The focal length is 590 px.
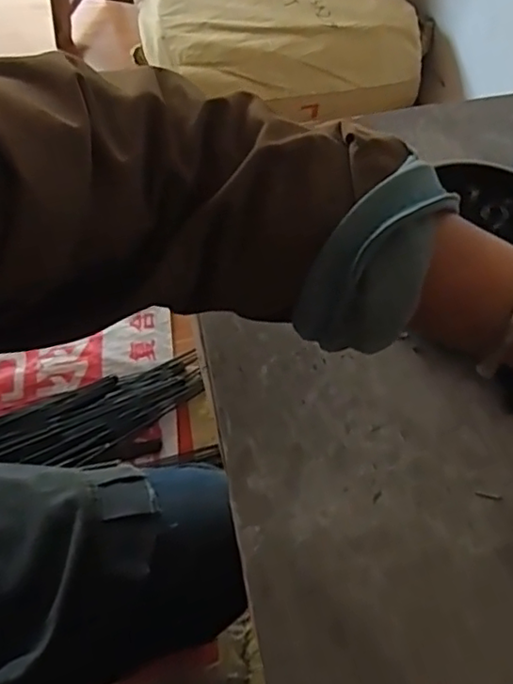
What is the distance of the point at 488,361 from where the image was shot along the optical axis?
240mm

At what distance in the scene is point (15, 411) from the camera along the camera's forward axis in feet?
3.86

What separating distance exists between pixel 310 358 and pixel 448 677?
0.16 metres

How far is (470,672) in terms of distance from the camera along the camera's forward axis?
30.1 centimetres

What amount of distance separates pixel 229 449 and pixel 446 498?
11.9 centimetres

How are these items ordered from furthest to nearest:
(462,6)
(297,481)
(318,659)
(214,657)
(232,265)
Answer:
(462,6), (214,657), (297,481), (318,659), (232,265)

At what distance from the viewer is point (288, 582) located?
31.5cm

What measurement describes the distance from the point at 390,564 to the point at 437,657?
0.137ft

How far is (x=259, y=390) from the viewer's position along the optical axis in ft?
1.17

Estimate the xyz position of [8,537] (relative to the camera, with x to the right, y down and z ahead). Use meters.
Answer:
(-0.187, 0.143, 0.512)

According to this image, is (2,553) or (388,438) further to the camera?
(2,553)

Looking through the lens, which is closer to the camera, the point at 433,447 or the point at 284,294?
the point at 284,294

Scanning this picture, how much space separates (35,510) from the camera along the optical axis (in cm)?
52.5

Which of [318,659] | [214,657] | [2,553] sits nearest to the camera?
[318,659]

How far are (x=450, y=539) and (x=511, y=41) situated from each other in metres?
1.65

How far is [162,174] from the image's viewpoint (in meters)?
0.21

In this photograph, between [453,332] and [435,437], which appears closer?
[453,332]

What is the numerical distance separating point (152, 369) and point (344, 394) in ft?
2.90

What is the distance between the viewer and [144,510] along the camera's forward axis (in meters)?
0.55

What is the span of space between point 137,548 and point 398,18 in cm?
108.9

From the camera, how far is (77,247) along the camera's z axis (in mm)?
191

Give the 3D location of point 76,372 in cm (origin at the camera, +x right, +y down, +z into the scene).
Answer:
(-33.9, 4.7, 119.8)

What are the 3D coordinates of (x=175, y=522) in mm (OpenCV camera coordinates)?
(-66, 146, 551)
